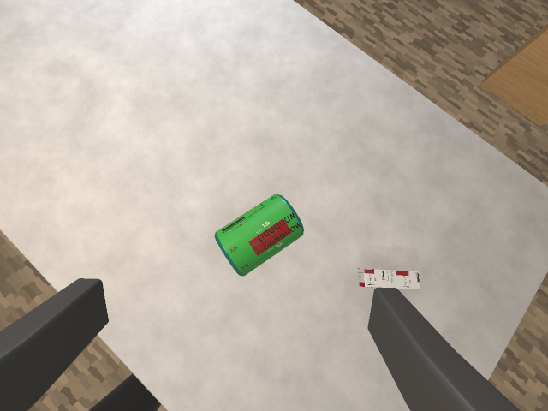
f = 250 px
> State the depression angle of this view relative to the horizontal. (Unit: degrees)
76°
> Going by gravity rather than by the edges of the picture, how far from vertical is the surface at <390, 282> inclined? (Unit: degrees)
90°
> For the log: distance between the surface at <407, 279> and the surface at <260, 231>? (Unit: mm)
230mm
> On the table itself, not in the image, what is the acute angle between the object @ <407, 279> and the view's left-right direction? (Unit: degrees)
3°
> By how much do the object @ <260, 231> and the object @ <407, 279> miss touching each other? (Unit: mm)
104mm
